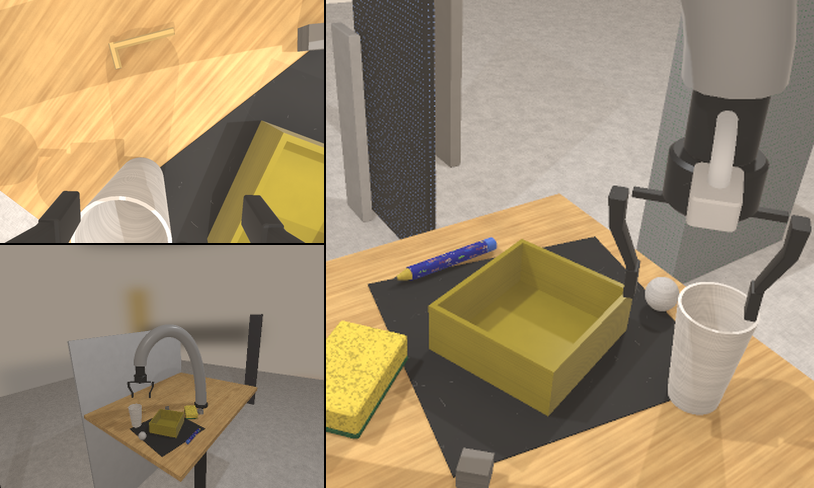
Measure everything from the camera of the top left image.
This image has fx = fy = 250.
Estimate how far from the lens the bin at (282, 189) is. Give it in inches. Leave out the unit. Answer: 11.3
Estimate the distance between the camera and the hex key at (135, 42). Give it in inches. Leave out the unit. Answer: 10.3
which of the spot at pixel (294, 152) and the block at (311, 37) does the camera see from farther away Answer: spot at pixel (294, 152)
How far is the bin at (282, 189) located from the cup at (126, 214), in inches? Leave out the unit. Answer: 7.1
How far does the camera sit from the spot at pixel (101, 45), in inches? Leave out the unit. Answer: 10.6
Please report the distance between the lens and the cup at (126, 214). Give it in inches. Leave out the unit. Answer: 10.4
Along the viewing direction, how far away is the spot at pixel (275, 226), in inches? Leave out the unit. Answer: 4.4
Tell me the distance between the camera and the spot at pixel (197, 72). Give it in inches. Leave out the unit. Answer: 10.7
